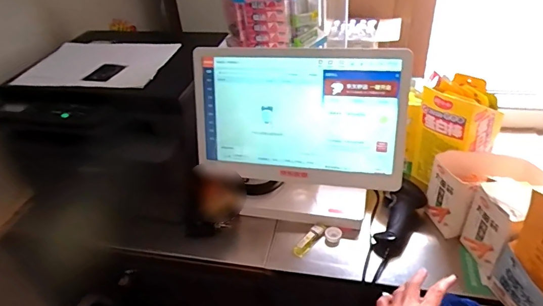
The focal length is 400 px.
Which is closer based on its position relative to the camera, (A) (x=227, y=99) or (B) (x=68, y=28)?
(A) (x=227, y=99)

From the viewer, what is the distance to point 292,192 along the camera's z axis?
2.618ft

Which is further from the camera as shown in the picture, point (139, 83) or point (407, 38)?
point (407, 38)

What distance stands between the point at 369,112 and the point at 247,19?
0.266 metres

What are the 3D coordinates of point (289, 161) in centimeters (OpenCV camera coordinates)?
(3.1, 1.4, 69.8)

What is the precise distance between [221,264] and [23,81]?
1.632ft

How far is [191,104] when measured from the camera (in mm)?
708

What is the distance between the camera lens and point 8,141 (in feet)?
2.507

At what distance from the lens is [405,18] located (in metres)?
1.891

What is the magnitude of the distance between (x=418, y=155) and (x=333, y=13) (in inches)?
35.71

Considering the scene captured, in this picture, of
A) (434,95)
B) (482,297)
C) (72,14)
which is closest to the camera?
(482,297)

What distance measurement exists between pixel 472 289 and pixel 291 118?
1.301 feet

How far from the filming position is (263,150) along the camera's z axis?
0.703 metres

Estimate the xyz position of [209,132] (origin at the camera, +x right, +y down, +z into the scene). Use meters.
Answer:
(-0.110, -0.035, 0.714)

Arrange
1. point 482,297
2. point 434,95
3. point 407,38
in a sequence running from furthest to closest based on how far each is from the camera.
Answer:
point 407,38 → point 434,95 → point 482,297

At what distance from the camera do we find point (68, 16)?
0.920 metres

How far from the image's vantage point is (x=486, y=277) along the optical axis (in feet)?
2.154

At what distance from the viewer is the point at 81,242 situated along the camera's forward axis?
89.2 centimetres

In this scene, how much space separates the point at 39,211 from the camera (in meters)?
0.856

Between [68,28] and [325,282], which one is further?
[68,28]

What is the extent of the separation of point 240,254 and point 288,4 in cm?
49.4

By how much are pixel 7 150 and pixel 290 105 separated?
0.565m

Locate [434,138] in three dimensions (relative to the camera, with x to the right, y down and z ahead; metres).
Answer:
(0.307, -0.028, 0.760)
